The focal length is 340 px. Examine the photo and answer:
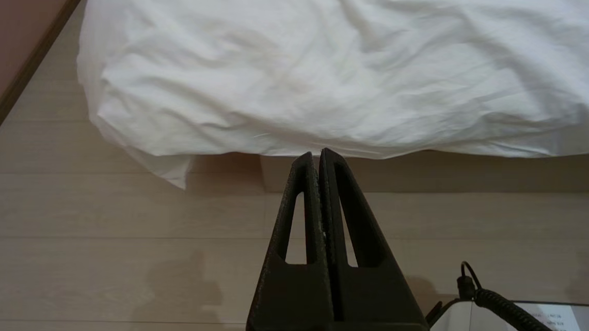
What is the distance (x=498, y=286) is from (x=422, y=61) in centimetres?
60.9

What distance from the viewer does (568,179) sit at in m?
0.839

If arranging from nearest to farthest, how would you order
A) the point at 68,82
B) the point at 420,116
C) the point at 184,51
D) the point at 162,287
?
the point at 184,51 → the point at 420,116 → the point at 162,287 → the point at 68,82

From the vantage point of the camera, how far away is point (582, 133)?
1.485ft

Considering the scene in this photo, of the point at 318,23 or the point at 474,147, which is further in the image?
the point at 474,147

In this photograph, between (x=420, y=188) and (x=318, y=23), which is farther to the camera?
(x=420, y=188)

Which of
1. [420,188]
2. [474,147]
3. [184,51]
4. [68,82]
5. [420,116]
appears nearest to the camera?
[184,51]

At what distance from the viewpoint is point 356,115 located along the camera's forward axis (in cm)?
43.4

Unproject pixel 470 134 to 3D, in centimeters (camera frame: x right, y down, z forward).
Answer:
(23.6, -4.1, 45.7)

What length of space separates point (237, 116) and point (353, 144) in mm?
158

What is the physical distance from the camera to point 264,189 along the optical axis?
0.907m

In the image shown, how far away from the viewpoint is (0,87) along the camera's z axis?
1.069 m

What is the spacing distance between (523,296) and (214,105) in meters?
0.791

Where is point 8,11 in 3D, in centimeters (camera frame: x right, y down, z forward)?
(-94.2, -50.7, 110.3)

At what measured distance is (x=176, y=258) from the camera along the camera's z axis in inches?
31.62

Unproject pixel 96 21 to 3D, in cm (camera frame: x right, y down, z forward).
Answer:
(-27.0, -19.6, 45.9)

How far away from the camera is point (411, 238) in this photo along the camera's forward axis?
2.696ft

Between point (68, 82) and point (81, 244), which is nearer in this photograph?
point (81, 244)

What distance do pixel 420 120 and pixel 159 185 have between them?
72.9cm

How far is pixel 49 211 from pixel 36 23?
2.549ft

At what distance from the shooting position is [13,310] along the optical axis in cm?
73.5

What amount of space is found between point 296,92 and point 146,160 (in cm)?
30.6

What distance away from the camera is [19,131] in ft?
3.423
